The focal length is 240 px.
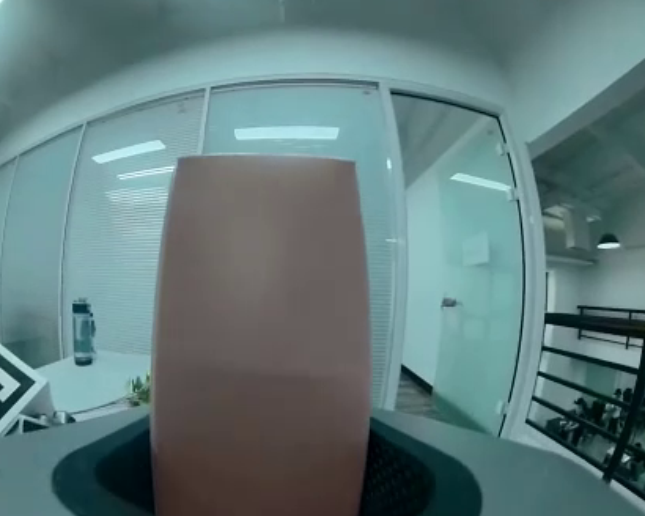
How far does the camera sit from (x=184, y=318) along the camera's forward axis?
7.1cm

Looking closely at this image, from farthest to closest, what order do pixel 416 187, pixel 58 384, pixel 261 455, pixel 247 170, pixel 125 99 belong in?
pixel 416 187 > pixel 125 99 > pixel 58 384 > pixel 247 170 > pixel 261 455

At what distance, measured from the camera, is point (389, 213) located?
1.318m

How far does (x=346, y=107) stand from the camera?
4.520 ft

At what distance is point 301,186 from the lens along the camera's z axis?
0.321 feet

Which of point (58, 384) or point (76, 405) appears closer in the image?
point (76, 405)

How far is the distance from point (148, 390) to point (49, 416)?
47.5 cm

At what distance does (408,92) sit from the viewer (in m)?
1.459

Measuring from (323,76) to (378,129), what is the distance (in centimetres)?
49.0

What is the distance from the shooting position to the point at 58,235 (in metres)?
1.062

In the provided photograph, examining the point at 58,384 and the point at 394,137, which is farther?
the point at 394,137

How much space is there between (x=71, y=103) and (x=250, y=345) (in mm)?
2861

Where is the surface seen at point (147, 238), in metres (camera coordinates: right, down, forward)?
(-1.002, -0.145, 1.137)

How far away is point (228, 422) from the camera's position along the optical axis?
6.7 cm

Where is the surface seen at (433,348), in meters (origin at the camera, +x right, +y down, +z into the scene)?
(1.174, 0.884, 2.338)

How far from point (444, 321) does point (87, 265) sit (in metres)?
2.993

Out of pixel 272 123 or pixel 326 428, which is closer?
pixel 326 428

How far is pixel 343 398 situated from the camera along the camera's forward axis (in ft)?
0.261

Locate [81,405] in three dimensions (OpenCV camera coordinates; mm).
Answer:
(-569, 354, 312)

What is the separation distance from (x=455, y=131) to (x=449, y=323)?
5.170 ft

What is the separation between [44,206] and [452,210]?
3.486 m

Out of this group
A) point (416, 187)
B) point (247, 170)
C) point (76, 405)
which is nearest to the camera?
point (247, 170)

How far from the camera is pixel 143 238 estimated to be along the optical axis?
3.725ft
